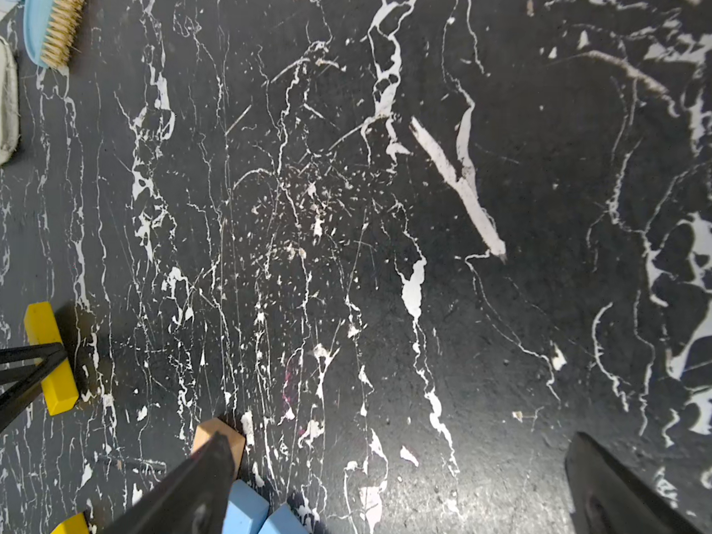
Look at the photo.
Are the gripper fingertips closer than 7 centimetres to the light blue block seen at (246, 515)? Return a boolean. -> false
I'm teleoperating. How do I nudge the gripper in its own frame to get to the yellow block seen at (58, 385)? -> left 28.9 centimetres, down 12.7 centimetres and forward 14.4 centimetres
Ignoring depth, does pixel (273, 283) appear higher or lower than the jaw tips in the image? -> higher
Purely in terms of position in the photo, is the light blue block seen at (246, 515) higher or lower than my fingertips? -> lower
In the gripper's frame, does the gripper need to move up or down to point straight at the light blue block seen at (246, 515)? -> down
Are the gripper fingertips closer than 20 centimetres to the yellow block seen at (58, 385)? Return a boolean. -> false
